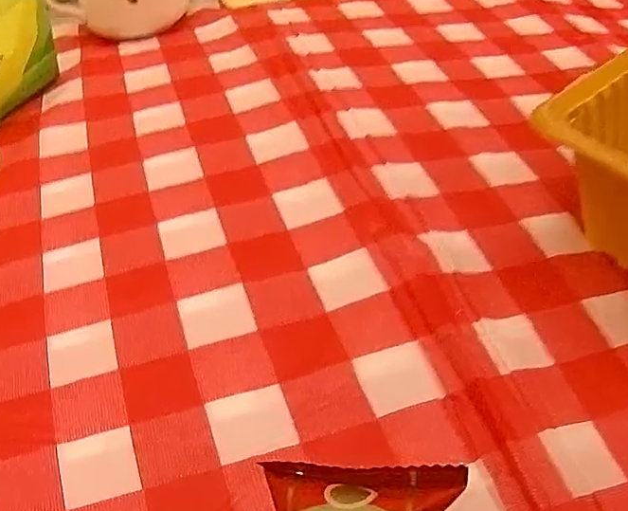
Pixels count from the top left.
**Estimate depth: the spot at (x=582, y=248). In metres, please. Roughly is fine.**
about 0.31 metres

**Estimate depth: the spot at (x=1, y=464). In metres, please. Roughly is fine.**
about 0.23 metres

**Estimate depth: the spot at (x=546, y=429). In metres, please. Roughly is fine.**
about 0.23 metres

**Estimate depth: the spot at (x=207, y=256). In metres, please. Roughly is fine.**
about 0.31 metres

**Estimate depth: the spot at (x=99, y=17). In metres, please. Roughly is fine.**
about 0.47 metres

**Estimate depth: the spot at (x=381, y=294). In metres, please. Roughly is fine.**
about 0.28 metres

